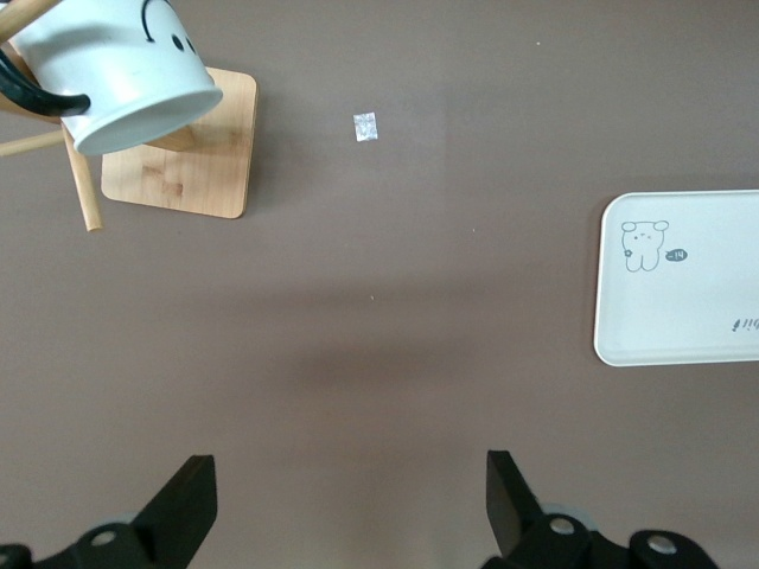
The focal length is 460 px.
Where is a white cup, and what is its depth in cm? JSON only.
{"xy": [122, 71], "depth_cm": 24.5}
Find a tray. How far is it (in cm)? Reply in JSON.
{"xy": [678, 263], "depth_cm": 57.2}
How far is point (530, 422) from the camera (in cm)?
60.9
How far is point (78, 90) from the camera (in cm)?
24.3
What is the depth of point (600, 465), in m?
0.626
